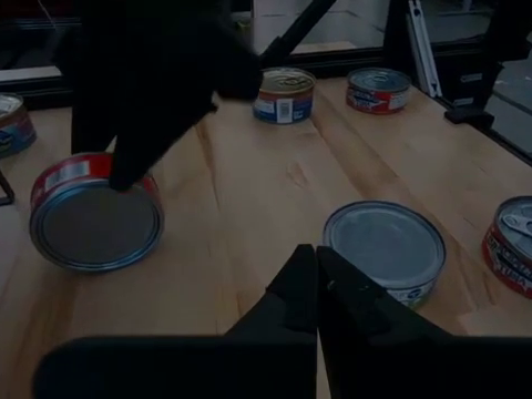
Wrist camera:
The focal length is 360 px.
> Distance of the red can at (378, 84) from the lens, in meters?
roughly 0.481 meters
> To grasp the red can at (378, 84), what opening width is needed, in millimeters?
roughly 81 millimeters
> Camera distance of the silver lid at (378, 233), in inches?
roughly 10.4 inches
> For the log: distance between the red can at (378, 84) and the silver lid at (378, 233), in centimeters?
roughly 28.8 centimeters
